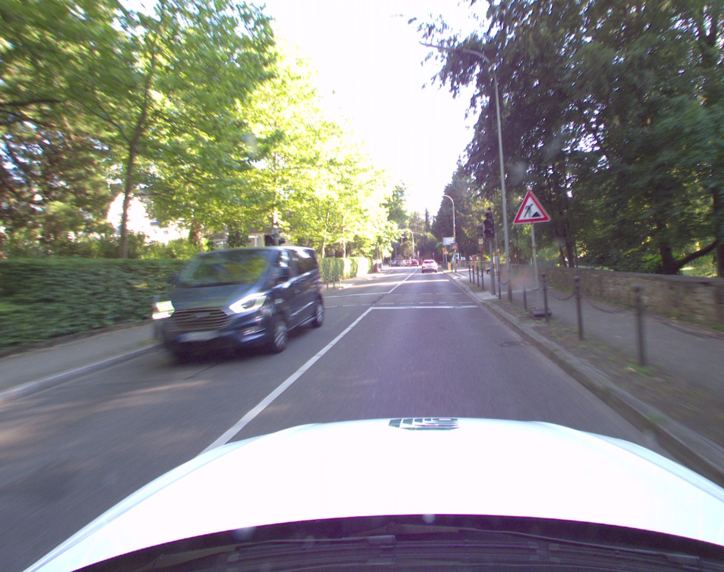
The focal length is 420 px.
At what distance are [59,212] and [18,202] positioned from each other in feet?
11.1

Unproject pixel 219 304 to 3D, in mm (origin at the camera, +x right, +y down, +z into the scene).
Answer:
(-2346, 284, 7663)

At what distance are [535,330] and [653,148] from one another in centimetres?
821

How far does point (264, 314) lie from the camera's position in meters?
7.78

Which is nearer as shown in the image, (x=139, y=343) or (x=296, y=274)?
(x=296, y=274)

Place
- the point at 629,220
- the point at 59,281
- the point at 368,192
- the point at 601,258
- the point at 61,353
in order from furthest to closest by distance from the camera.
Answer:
the point at 368,192, the point at 601,258, the point at 629,220, the point at 59,281, the point at 61,353

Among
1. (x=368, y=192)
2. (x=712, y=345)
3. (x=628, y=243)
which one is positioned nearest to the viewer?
(x=712, y=345)

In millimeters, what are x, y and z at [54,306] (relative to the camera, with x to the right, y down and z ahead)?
(-6168, 363, 9647)

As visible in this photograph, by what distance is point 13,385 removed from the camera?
270 inches

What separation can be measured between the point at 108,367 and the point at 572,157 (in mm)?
12347

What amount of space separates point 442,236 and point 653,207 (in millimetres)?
65889

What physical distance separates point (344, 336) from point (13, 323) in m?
6.04

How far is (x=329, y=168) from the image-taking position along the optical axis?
23.1 m

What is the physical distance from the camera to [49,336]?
383 inches

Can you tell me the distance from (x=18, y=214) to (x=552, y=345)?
3083cm

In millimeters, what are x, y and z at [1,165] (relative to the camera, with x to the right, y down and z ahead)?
(-18889, -6482, 25001)

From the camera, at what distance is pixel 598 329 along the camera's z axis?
24.2ft

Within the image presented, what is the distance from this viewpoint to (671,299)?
7752 mm

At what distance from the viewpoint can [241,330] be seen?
7590 millimetres

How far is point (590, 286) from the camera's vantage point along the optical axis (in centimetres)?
1214

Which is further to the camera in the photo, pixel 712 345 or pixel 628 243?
pixel 628 243

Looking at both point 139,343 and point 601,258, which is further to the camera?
point 601,258

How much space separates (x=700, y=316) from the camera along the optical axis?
6.88 meters
